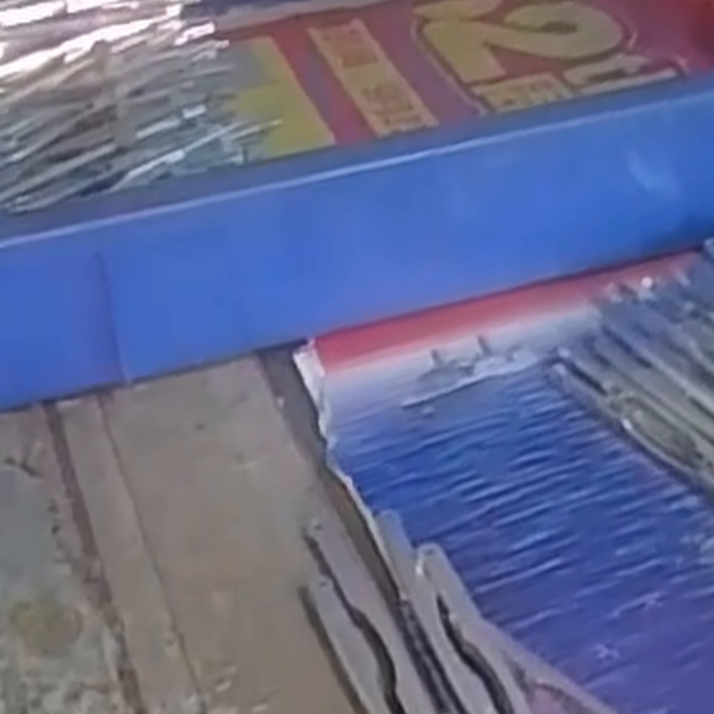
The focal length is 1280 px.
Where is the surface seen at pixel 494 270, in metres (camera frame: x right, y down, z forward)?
(0.046, -0.029, 0.427)

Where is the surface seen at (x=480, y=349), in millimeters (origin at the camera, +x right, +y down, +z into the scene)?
(40, -3, 419)

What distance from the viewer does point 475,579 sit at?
34.9 cm

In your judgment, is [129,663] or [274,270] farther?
[274,270]

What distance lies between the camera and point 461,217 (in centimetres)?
40.1

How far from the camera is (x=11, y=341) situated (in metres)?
0.382

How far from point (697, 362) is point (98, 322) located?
18.0 centimetres

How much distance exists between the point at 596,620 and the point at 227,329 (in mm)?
144

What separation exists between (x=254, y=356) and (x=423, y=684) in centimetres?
13.5

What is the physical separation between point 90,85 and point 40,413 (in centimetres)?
13.0

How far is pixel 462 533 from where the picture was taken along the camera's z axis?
361 millimetres

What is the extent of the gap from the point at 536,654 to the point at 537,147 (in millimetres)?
152

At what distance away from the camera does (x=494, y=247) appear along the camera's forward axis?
41.6 cm

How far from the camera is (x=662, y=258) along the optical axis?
0.442m

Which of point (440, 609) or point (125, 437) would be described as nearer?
point (440, 609)

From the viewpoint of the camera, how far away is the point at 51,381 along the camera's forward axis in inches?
15.72

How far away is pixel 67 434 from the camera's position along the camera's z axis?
399 mm

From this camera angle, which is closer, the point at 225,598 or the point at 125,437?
the point at 225,598

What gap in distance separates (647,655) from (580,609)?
2.1 cm

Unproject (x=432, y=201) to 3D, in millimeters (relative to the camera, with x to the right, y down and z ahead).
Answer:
(23, -48, 391)

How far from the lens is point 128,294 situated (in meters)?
0.378
